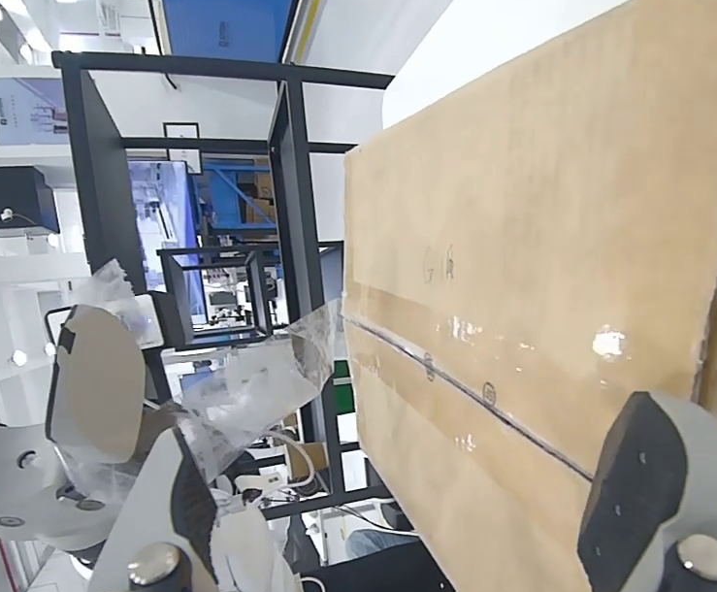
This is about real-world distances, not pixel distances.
Point (468,586) and point (694,95) sit about 0.218 meters from each other.
The distance from the camera to point (694,95) is 0.088 meters.
The real-world distance between point (43,121) and point (632,174) is approximately 3.915 meters.
The direct distance between point (680,498) and point (344,493) works out to 0.817 meters.
Looking through the camera, point (468,586) is about 0.205 meters away.
Point (475,220) is at a depth of 0.174 meters.
Between point (680,498) and point (632,174), the more distant from the lens is point (632,174).
